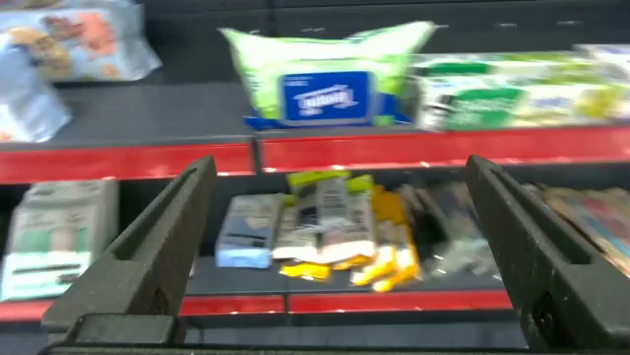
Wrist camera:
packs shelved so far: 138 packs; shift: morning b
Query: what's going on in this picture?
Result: a gripper is facing dark store-style shelves with red edges that hold various packaged items.
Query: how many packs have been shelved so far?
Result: 138 packs
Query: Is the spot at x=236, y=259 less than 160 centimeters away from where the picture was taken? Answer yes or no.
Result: yes
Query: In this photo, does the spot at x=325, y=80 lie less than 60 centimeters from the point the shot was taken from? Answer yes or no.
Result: yes
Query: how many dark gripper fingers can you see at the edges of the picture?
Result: there are two dark gripper fingers.
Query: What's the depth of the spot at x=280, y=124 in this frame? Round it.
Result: around 37 centimeters
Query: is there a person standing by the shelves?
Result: no, nobody's in view
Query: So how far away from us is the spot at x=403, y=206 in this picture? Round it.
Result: around 76 centimeters
